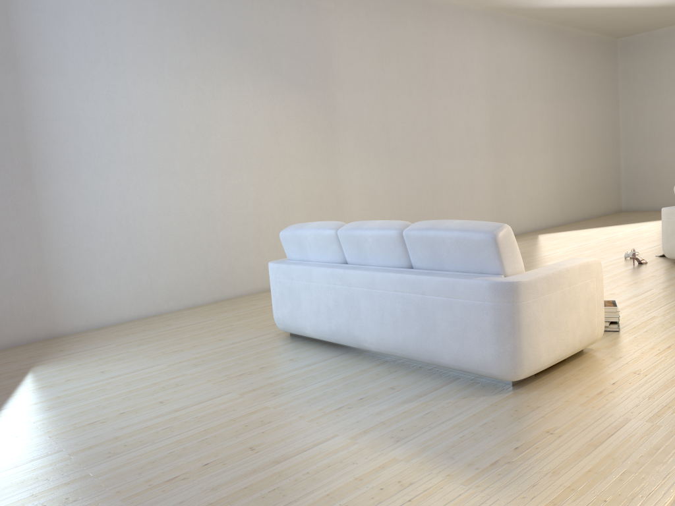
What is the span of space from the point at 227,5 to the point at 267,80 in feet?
2.75

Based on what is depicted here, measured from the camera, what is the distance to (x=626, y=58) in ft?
39.5

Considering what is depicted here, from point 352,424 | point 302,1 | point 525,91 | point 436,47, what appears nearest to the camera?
point 352,424

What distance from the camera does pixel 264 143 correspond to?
639 cm

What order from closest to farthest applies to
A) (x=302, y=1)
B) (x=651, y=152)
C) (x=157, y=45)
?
(x=157, y=45), (x=302, y=1), (x=651, y=152)

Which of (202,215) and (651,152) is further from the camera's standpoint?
(651,152)

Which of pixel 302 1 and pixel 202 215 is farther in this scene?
pixel 302 1

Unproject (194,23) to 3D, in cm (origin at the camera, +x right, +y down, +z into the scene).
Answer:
(-142, -228, 580)

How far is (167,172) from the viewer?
18.6ft

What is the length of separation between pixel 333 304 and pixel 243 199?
9.04 ft

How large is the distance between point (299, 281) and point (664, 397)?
2291mm

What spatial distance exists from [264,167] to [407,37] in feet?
9.82

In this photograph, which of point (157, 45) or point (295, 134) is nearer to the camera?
point (157, 45)

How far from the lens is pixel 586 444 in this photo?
233cm

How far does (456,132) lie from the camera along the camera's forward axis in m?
8.63

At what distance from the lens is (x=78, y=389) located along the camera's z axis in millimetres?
3562

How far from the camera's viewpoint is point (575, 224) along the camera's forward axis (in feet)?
34.8

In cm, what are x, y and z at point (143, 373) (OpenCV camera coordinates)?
(-125, 78, 377)

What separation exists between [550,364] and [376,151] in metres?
4.90

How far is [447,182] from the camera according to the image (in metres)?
8.52

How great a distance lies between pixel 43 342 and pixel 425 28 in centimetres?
622

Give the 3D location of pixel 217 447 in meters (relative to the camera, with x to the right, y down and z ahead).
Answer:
(-0.53, 0.86, 2.59)

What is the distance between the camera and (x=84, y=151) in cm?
514
